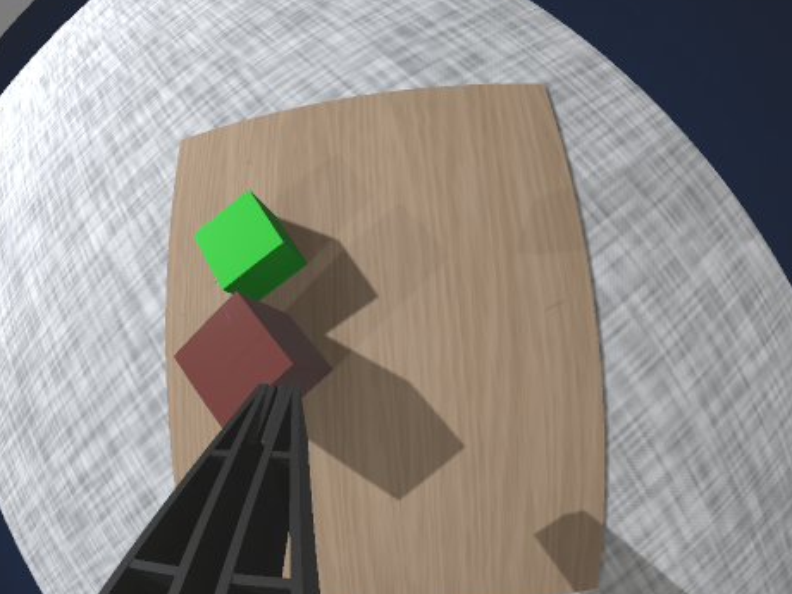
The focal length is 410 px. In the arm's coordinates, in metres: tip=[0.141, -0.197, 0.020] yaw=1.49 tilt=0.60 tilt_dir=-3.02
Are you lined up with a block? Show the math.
Block: at (248, 355)
Going straight down, the gripper lands at: (350, 400)
Error right in the picture ≈ -0.025 m
Error up in the picture ≈ 0.018 m
Picture right, in the arm's axes = (cos(yaw), sin(yaw)) = (cos(1.49), sin(1.49)) = (0.081, 0.997)
Picture up, in the arm's axes = (-sin(yaw), cos(yaw)) = (-0.997, 0.081)
Move = error right × picture right + error up × picture up = -0.025 × (0.081, 0.997) + 0.018 × (-0.997, 0.081) = (-0.020, -0.023) m
Target = tip + move = (0.141, -0.197) + (-0.020, -0.023) = (0.121, -0.220) m
Length of the move = √((-0.020)² + (-0.023)²) = 0.030 m
Lined up (within 0.02 m)? 0.030 ≥ 0.02, so no
